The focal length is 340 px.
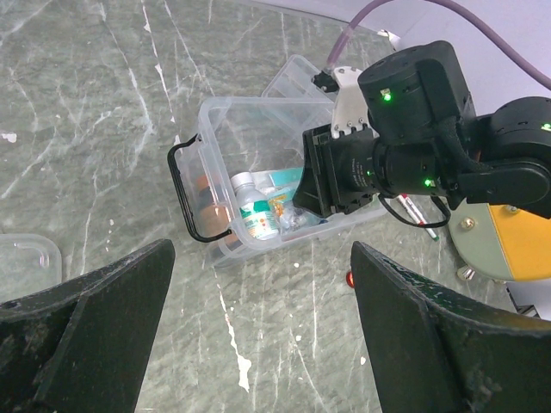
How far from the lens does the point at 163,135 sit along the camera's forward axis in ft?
1.440

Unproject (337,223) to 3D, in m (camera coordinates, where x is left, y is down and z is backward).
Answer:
(-0.068, 0.016, -0.361)

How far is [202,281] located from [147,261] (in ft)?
0.928

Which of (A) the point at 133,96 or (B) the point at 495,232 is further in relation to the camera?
(B) the point at 495,232

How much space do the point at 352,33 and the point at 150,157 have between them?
0.572 metres

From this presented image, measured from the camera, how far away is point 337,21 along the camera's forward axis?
0.747m

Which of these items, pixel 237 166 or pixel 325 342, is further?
pixel 237 166

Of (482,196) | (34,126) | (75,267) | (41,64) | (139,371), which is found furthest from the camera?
(41,64)

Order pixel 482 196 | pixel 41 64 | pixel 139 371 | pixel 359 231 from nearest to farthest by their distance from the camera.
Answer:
1. pixel 139 371
2. pixel 482 196
3. pixel 41 64
4. pixel 359 231

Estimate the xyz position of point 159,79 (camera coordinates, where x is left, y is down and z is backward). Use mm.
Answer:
(160, -180, -467)

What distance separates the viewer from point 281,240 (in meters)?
0.320

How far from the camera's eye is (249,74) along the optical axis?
0.555 m

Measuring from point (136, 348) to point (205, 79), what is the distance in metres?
0.467

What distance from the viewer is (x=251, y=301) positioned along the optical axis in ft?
1.360

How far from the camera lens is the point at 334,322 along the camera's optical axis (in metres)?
0.460

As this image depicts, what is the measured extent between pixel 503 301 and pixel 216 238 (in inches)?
24.76

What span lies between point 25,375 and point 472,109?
319 mm

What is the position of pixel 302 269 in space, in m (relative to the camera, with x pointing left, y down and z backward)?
(-0.039, 0.084, -0.467)

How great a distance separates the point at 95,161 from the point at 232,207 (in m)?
0.192

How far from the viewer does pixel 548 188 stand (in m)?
0.224

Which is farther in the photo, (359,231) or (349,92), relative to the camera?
(359,231)

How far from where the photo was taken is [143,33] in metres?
0.482

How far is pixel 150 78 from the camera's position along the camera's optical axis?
46.0cm
